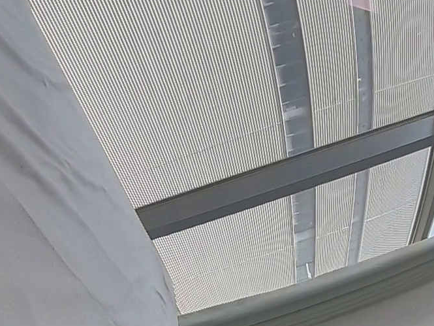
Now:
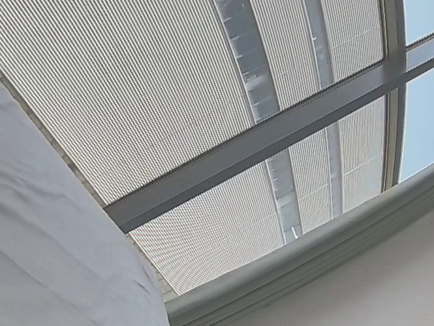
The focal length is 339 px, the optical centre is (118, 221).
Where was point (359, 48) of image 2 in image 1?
[407, 95]
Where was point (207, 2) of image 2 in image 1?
[264, 25]
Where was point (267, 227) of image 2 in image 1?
[281, 261]
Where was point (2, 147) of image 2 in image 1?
[46, 130]
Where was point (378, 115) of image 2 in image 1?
[417, 166]
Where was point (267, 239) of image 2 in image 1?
[280, 273]
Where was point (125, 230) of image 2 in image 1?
[151, 237]
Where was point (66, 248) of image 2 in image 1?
[94, 246]
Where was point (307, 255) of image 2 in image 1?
[318, 294]
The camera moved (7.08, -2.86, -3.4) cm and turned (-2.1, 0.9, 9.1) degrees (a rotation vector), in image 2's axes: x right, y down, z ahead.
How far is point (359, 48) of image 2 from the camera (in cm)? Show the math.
Same point in image 1: (407, 95)
Lens distortion: too large to triangulate
Depth by eye ≈ 132.2 cm
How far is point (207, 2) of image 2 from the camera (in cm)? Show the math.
Same point in image 1: (264, 25)
Lens distortion: too large to triangulate
Depth by eye ≈ 110.8 cm
